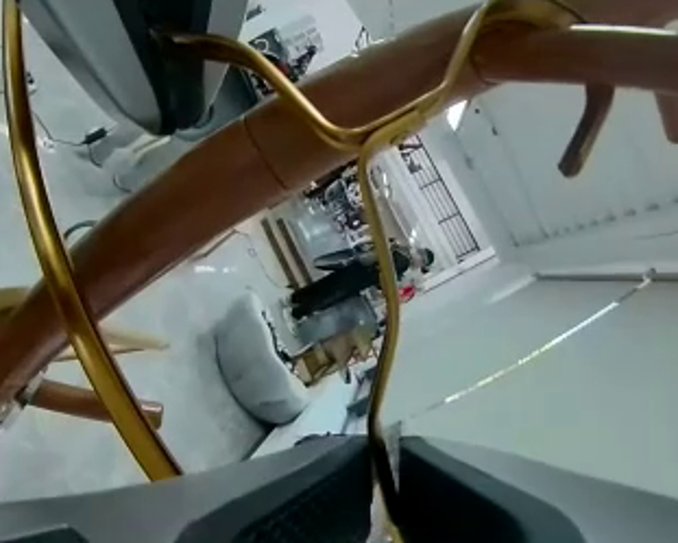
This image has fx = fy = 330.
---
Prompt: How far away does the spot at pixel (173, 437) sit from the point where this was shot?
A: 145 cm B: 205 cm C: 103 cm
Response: A

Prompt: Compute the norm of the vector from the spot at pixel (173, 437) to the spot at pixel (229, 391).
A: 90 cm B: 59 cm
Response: B

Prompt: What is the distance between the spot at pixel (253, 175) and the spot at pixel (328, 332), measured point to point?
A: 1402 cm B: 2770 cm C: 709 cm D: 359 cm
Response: D

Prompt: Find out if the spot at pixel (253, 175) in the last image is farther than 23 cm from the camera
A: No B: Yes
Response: A

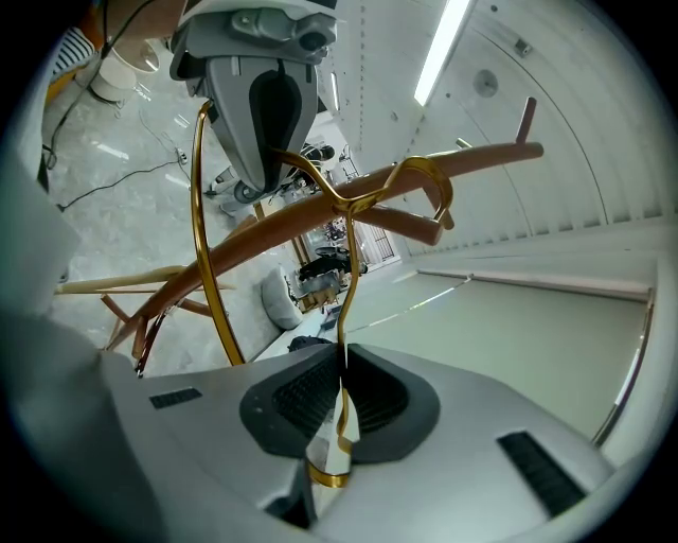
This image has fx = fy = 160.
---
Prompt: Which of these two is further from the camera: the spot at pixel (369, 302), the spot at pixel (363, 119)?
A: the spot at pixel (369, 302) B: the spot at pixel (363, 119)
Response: B

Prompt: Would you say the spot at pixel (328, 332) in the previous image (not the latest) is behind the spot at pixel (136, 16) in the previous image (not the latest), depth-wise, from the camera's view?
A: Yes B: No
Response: A

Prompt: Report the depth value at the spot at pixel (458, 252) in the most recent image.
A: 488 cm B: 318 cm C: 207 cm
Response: C

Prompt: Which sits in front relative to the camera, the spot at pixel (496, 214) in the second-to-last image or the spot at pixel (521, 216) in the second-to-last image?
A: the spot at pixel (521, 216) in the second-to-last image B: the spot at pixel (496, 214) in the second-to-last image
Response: A

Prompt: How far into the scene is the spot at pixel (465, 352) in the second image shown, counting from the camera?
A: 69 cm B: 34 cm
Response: A

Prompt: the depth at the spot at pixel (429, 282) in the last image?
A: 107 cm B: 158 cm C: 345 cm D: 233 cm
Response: D

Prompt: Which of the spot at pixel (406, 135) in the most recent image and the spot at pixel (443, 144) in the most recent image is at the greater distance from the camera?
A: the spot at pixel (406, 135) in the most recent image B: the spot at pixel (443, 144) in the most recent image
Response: A

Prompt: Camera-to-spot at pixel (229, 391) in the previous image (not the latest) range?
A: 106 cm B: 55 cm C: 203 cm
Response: C

